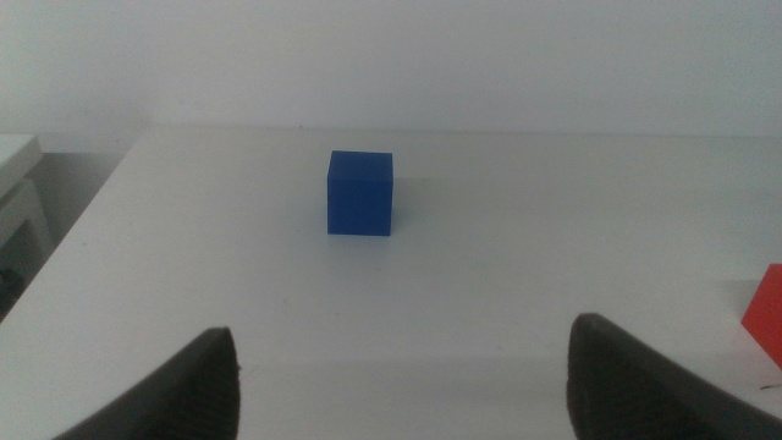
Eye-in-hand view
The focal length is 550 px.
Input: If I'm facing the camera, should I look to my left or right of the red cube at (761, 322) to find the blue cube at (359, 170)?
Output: Right.
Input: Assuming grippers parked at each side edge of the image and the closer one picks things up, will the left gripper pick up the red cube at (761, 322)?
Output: No.
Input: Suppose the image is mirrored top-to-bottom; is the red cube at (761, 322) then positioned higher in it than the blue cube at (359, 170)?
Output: Yes.
